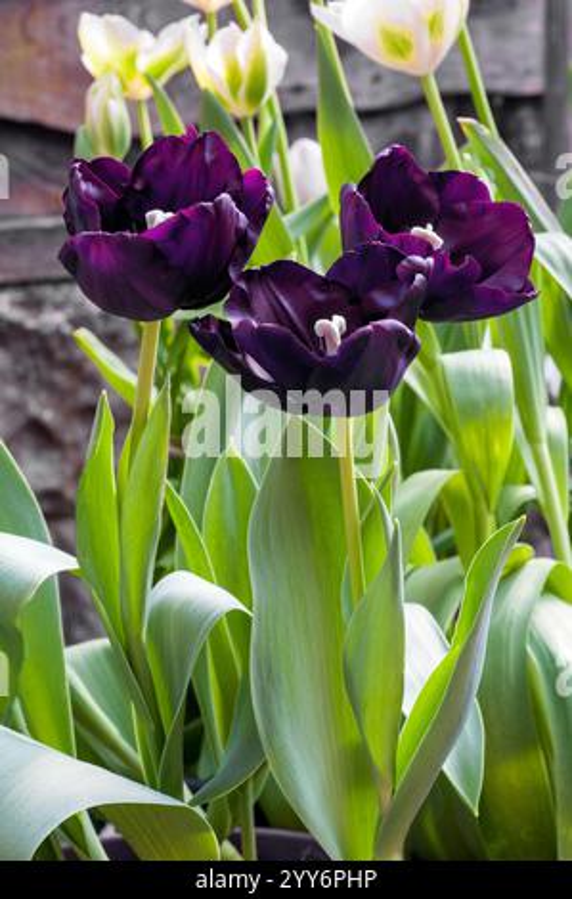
Prompt: Depth of the green tulip stem seen at (351,509) from the viewer (inches)? Leave out the unit.
Response: 32.4

Prompt: Which is more close to camera, the tulip cup shape seen at (320,331) or the broad green leaf seen at (308,655)?
Response: tulip cup shape

Prompt: what is distance of the surface at (83,194) to the camera
Answer in inches. Leave out the unit.
Response: 31.9

Prompt: Tell me the distance from the viewpoint to the tulip petal seen at (123,274). Answer in inches. Leave out the unit.
Response: 30.7

Prompt: In terms of depth, which comes first from the camera: the surface at (341,360) or the cream white tulip flower seen at (132,52)?
Response: surface at (341,360)

Prompt: When you look at this picture and think about how far things are from the camera, which would you say is nearer, the surface at (343,121) or the surface at (213,280)?
Response: surface at (213,280)

